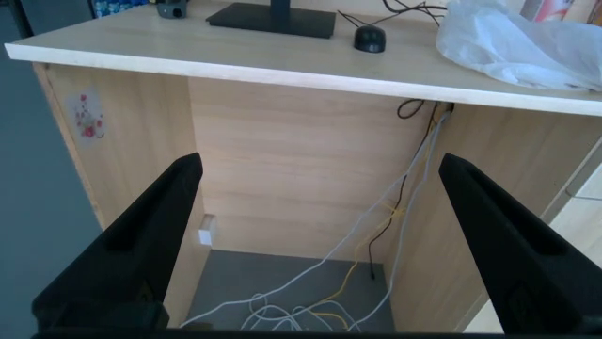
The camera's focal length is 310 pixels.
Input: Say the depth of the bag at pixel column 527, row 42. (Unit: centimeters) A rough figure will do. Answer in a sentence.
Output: From the viewpoint of this photo, the bag at pixel column 527, row 42 is 39 centimeters away.
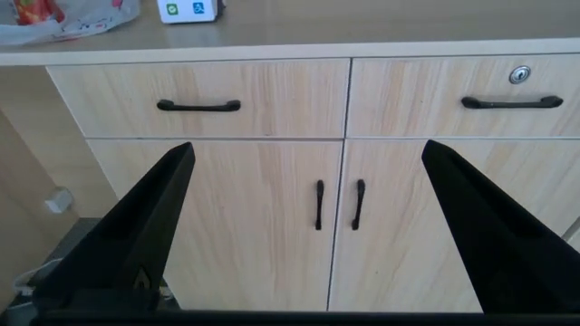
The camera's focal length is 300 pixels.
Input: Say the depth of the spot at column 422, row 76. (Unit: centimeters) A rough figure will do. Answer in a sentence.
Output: From the viewpoint of this photo, the spot at column 422, row 76 is 38 centimeters away.
